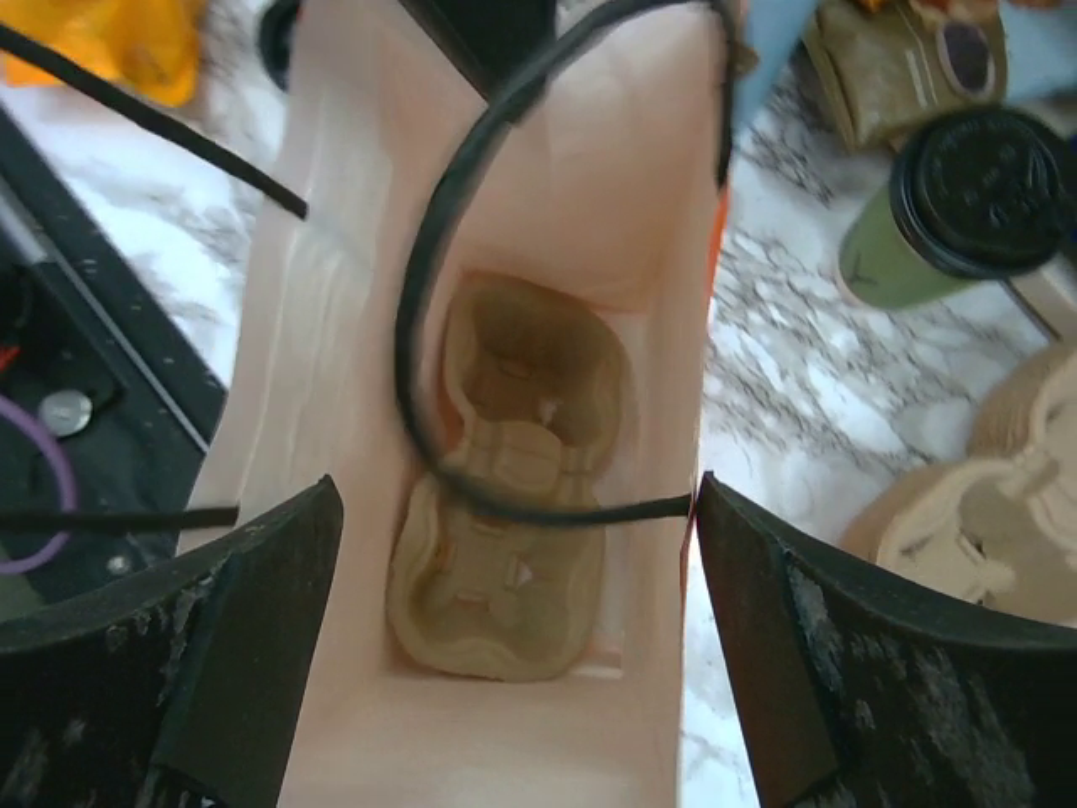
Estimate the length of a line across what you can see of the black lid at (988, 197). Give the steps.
True size ≈ 8.5 cm
Edges: (982, 108), (994, 277)
Apparent size = √((994 − 982)² + (277 − 108)²) = 169 px
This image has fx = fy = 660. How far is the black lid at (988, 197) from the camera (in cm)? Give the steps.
Depth = focal length × true size ÷ apparent size = 660 × 8.5 ÷ 169 = 33.2 cm
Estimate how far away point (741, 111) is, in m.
0.41
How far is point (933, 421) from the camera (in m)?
0.41
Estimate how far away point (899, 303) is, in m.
0.38
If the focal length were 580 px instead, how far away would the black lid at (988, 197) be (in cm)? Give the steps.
Depth = focal length × true size ÷ apparent size = 580 × 8.5 ÷ 169 = 29.2 cm
